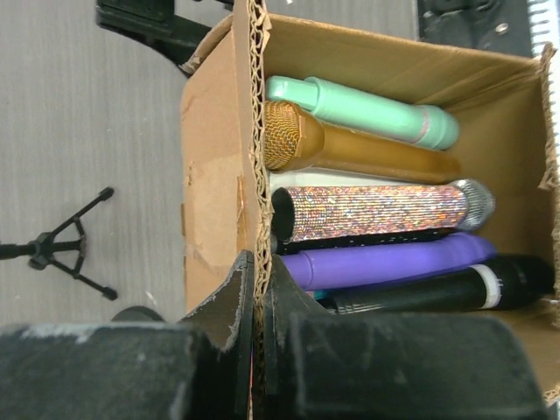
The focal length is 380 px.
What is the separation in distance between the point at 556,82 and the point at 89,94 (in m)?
0.61

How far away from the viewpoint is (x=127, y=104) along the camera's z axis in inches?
21.60

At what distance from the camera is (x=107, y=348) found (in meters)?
0.03

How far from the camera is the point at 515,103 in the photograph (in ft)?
0.94

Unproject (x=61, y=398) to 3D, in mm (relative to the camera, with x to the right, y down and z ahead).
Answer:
(-18, 15, 29)

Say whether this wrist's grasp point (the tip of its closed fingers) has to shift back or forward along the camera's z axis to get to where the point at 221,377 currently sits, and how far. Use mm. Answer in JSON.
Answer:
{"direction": "back", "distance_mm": 101}

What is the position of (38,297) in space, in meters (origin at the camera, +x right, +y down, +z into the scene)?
(-0.388, 0.141, 0.590)

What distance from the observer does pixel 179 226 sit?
52.4cm

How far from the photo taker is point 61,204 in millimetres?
579

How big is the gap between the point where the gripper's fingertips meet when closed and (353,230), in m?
0.11

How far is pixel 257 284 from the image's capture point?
0.11m

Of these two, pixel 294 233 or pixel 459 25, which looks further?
pixel 459 25

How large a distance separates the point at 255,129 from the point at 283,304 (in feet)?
0.20

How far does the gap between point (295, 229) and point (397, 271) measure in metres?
0.08

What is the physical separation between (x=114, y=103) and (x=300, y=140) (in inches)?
17.16

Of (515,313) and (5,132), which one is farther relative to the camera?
(5,132)

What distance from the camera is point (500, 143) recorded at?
0.30 metres

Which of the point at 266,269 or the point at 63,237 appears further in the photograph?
the point at 63,237

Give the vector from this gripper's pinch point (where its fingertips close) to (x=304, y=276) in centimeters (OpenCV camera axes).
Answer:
(2.2, 2.0, 7.5)

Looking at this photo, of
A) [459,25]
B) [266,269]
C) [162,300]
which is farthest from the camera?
[162,300]

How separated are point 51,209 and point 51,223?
22 millimetres

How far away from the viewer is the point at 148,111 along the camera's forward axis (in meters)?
0.54

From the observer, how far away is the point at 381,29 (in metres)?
0.45

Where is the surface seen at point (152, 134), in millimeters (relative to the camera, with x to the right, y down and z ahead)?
(-183, -108, 536)

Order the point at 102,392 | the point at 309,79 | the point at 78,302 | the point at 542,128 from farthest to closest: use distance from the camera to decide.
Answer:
the point at 78,302 → the point at 542,128 → the point at 309,79 → the point at 102,392

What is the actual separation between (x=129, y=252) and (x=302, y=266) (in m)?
0.40

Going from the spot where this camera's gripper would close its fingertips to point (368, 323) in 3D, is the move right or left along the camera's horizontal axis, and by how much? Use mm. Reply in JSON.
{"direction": "right", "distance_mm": 16}
